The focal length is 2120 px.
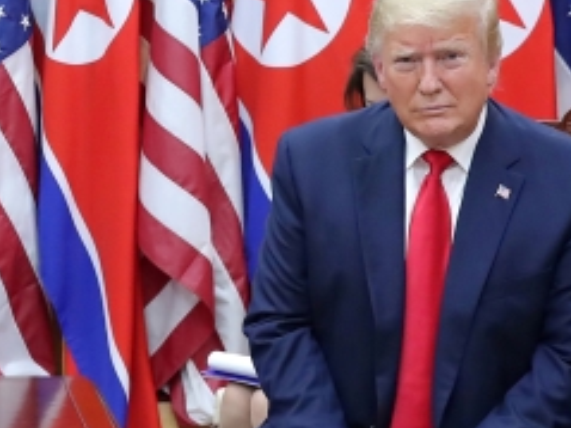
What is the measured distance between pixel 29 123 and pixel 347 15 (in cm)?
84

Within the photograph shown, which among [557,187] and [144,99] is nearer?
[557,187]

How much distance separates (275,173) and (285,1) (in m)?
1.83

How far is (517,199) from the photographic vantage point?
3441 mm

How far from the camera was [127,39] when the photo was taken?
5334 millimetres

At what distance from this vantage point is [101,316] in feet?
17.7

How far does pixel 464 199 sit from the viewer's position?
344 cm

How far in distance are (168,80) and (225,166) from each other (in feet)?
0.90

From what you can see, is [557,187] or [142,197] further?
[142,197]

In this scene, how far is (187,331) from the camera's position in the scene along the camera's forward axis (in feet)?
18.1

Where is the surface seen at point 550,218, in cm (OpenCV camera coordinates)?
(41, 1, 344)

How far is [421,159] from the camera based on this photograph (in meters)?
3.50

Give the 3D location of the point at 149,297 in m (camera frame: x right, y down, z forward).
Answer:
(-0.36, 0.22, 5.61)

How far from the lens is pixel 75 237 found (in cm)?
535

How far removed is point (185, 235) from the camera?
5.38 m

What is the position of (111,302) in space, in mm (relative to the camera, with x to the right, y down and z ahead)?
(-440, 225, 5388)

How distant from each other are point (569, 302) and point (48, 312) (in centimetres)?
235

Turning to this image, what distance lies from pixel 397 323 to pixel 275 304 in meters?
0.22

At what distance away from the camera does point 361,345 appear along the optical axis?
3.44 m

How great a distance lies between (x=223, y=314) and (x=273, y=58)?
0.66m
